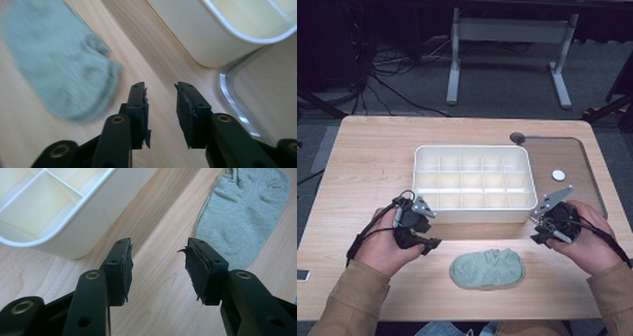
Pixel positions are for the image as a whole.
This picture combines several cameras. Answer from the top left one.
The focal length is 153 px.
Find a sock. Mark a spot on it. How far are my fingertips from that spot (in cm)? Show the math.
Where the fingertips would meet: at (160, 92), depth ≈ 11.2 cm
Sock: at (59, 70), depth ≈ 16.3 cm
Ahead = object depth - fingertip depth = 16.3 - 11.2 = 5.1 cm
Right of the fingertips ≈ -10.4 cm
Down from the fingertips ≈ -2.1 cm
Straight-line distance = √(ahead² + right² + down²) = √(5.1² + (-10.4)² + (-2.1)²) = 11.8 cm
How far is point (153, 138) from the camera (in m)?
0.153
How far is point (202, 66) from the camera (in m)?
0.166
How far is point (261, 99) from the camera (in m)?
0.160
